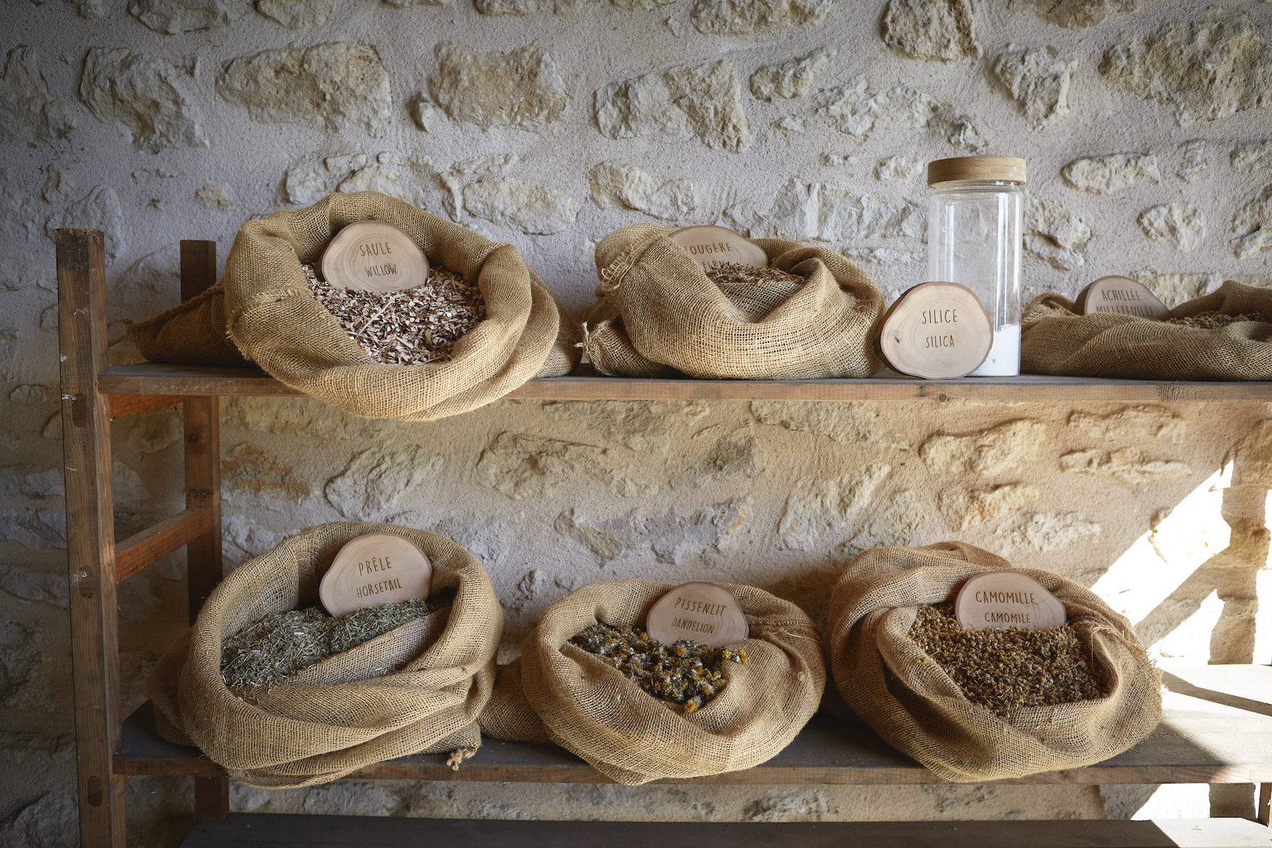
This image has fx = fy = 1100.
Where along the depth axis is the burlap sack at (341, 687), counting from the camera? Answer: ~120.0 centimetres
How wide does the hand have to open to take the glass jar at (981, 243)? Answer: ~11.4 centimetres
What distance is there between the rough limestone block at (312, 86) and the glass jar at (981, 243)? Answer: ~90.2 centimetres
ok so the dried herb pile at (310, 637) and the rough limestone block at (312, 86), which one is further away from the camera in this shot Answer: The rough limestone block
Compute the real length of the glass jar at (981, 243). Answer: ~27.1 centimetres
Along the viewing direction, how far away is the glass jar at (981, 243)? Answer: ~134.8 centimetres
